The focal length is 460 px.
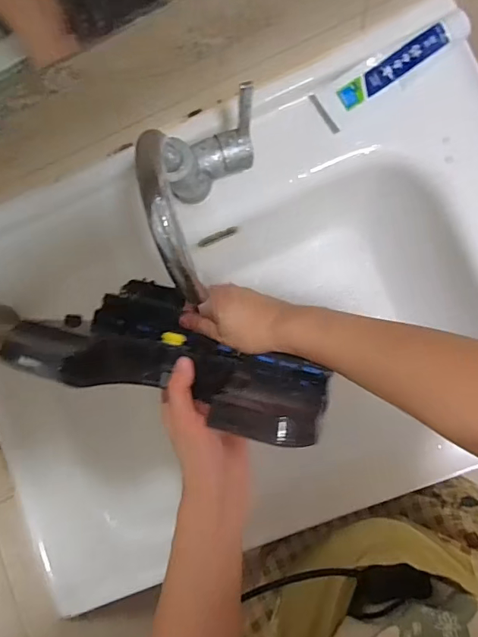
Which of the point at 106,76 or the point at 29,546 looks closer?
the point at 106,76

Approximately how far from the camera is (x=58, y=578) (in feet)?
1.856

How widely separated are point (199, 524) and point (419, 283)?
407 millimetres

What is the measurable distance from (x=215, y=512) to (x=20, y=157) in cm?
42.3

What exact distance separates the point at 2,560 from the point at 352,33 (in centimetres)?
70.0

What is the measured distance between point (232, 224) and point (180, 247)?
0.768 feet

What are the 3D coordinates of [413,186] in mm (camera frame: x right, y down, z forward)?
(207, -158, 543)

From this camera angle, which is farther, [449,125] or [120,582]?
[120,582]

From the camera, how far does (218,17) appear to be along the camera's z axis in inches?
16.11

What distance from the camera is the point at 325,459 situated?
54.4cm

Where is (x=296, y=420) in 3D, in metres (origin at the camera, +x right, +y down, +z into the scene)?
(0.039, 0.070, 0.313)

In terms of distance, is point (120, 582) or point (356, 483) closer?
point (356, 483)

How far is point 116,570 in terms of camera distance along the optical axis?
0.618m

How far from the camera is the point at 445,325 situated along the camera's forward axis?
583mm

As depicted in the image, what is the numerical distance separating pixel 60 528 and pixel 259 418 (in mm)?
421

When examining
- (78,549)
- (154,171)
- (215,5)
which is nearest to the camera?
(154,171)

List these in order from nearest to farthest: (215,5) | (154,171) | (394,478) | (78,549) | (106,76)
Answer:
(154,171), (215,5), (106,76), (394,478), (78,549)

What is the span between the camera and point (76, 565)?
58.6cm

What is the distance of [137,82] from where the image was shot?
0.487m

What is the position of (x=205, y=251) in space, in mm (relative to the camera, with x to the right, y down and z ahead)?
(-42, -86, 582)

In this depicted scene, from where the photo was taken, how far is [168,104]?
517 mm

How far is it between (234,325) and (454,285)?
31.0 centimetres

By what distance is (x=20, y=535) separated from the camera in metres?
0.540
